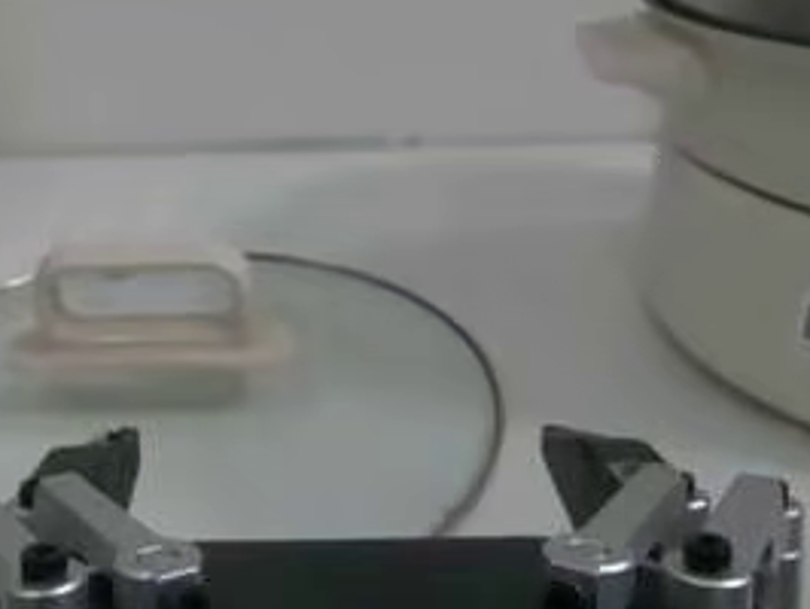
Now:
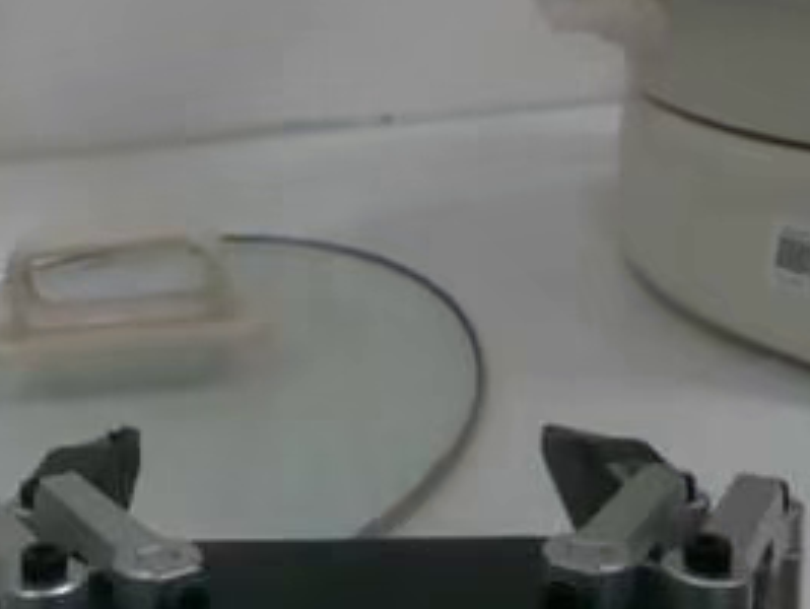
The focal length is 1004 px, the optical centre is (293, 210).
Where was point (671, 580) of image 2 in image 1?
on the gripper
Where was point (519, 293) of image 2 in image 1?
[539, 337]
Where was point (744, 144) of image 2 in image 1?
[779, 212]
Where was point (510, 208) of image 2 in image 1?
[532, 247]
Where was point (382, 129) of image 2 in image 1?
[407, 154]
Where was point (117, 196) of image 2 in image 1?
[140, 204]
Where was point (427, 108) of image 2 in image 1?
[454, 136]
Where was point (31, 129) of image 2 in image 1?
[58, 129]
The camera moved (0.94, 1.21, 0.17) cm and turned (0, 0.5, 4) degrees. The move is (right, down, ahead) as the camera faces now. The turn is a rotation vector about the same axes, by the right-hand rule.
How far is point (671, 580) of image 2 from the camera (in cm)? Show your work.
In image 1: it moves with the camera, so can't triangulate
Depth by eye ≈ 15.3 cm
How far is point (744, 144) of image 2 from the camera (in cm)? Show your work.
In image 1: (779, 212)
Lens distortion: small
Corrected for the turn = (779, 212) rotated by (0, -0.5, -4) degrees = (767, 179)
Disparity in y = 179 - 144 = 35 px
Pixels from centre = 179 - 210 = -31 px
Depth = (focal length · move down - pixels from centre · move ahead) / disparity = (1004 · 1.21 - (-31) · 0.17) / 35 = (1214.84 - (-5.27)) / 35 = 1220.11 / 35 = 34.9 cm
